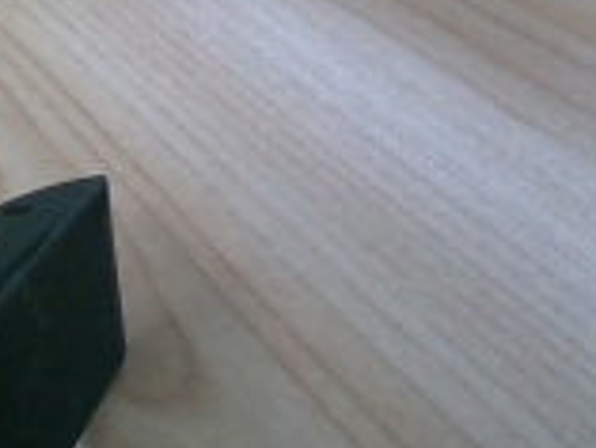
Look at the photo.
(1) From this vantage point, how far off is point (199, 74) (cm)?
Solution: 9.9 centimetres
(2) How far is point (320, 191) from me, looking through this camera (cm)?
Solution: 9.0 centimetres
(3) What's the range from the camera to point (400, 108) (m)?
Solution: 0.094 metres
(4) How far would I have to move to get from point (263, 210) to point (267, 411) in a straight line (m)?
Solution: 0.021 metres
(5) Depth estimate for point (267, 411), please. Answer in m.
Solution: 0.081 metres
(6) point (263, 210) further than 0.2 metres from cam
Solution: No
